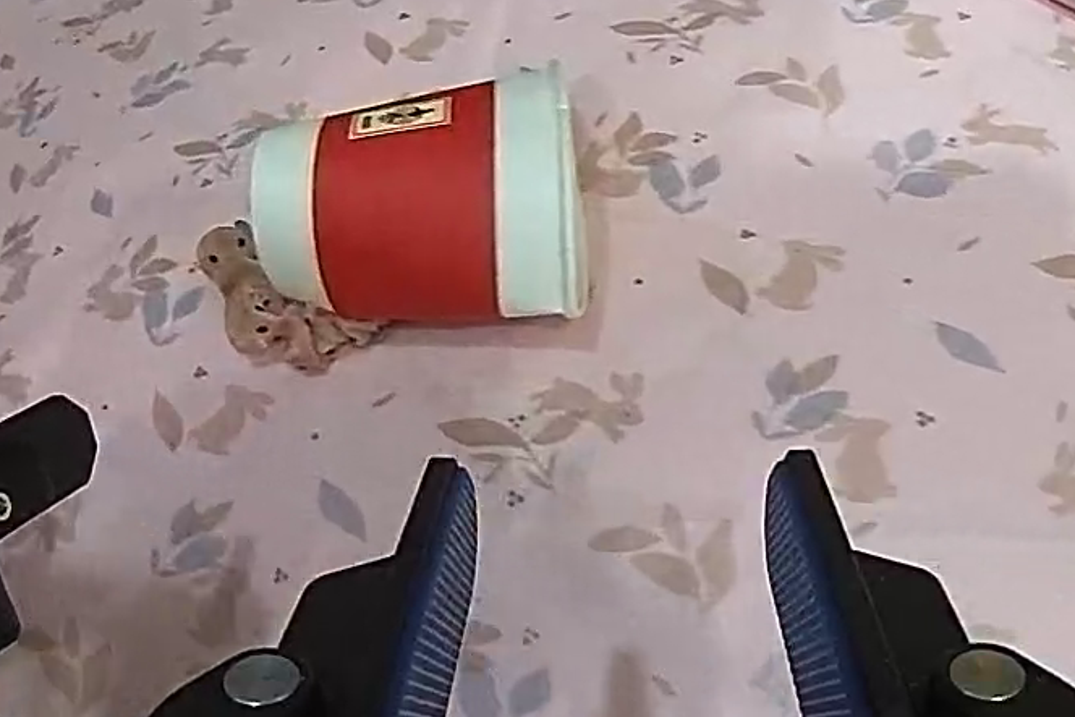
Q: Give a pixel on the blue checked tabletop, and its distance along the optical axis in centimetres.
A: This photo doesn't show any blue checked tabletop.
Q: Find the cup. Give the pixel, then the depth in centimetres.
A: (426, 206), 24.9 cm
